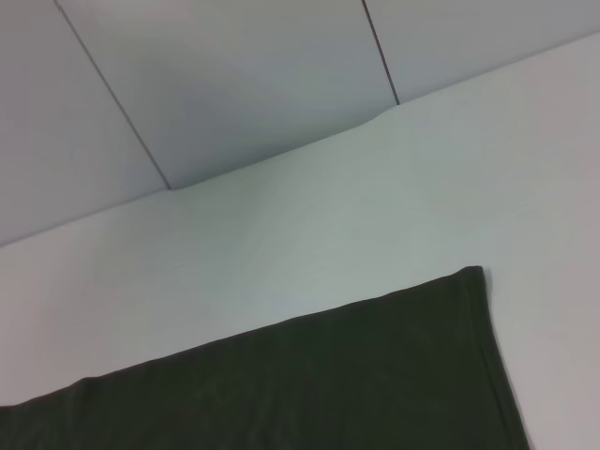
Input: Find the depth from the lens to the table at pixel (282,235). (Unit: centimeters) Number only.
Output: 65.1
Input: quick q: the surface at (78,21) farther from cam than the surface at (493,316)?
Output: Yes
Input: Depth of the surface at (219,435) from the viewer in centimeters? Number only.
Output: 43.2
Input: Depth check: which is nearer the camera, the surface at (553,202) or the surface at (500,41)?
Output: surface at (553,202)
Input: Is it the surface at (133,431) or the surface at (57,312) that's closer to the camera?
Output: surface at (133,431)
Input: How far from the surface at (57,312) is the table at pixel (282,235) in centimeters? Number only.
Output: 31.6
